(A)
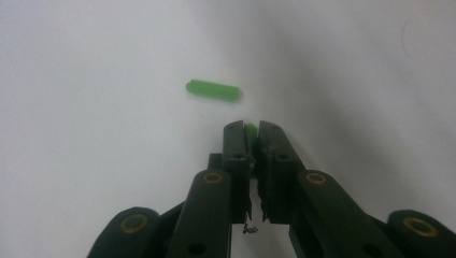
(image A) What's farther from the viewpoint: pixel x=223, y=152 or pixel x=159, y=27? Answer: Pixel x=159, y=27.
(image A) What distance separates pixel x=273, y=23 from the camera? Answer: About 0.120 meters.
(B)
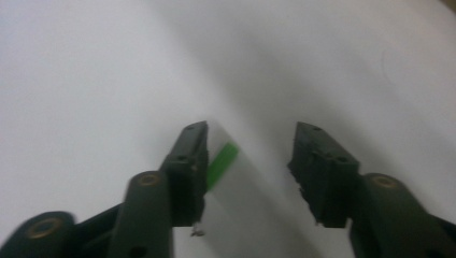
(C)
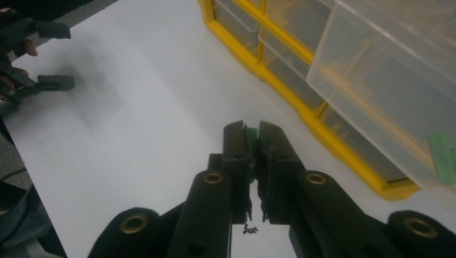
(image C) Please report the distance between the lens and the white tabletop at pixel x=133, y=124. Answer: About 0.373 meters.
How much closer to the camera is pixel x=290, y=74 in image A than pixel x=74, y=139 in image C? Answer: 0.254 meters.
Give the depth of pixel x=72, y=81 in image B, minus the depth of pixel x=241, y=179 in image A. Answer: 0.043 meters.
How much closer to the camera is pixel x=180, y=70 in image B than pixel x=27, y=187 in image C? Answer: 0.917 meters.
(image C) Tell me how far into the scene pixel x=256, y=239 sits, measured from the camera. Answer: About 0.303 meters.
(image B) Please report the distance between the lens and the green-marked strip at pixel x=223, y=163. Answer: About 0.112 meters.
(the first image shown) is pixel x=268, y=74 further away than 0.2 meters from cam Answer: No.
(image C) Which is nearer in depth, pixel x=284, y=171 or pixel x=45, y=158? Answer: Pixel x=284, y=171.
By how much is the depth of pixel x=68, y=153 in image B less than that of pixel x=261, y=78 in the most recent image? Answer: 0.261 meters.
